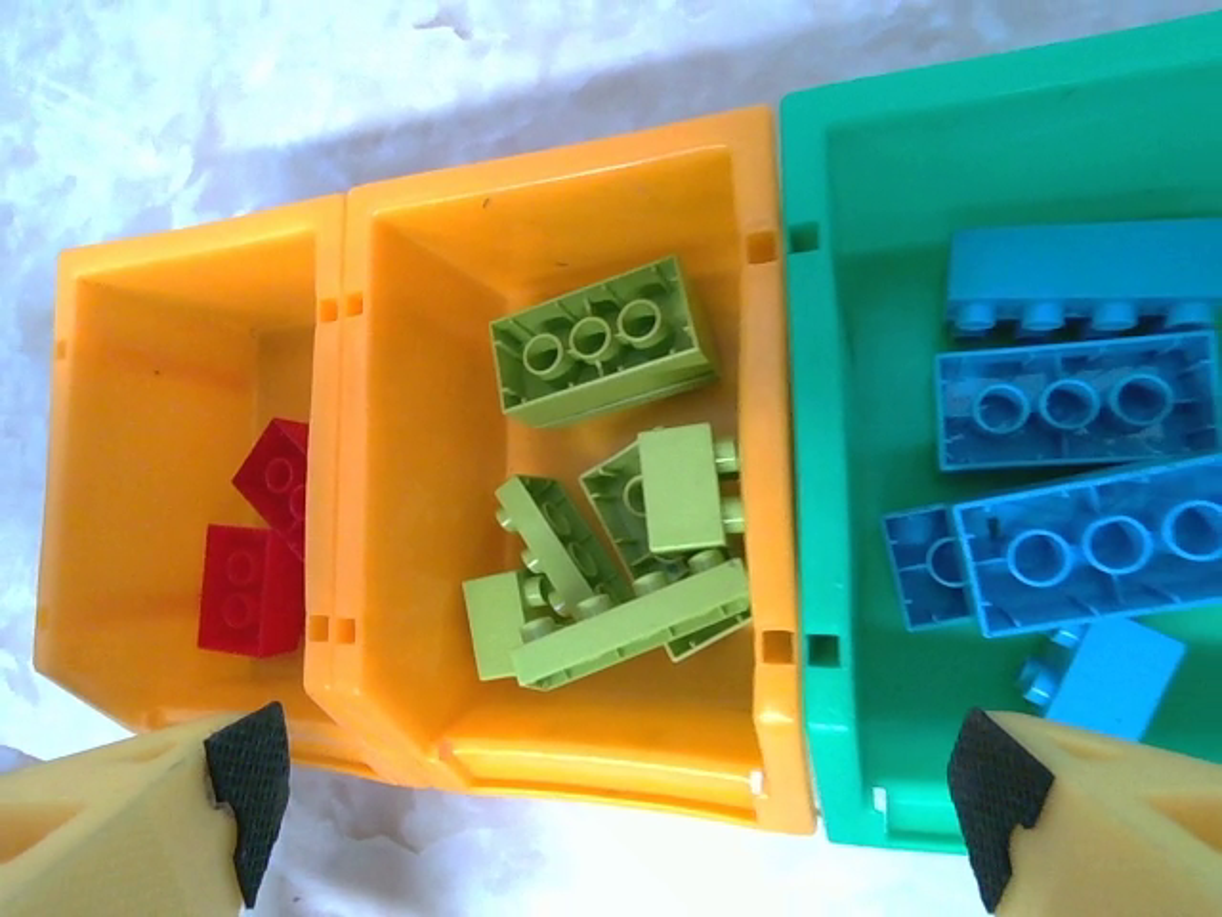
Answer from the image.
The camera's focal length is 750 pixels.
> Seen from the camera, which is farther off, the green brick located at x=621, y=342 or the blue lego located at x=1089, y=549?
the green brick
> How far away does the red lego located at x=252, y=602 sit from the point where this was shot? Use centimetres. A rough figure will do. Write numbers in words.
twenty-eight centimetres
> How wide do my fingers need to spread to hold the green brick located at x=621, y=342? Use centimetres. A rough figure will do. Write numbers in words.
four centimetres
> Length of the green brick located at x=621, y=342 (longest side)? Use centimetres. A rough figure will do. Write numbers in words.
seven centimetres
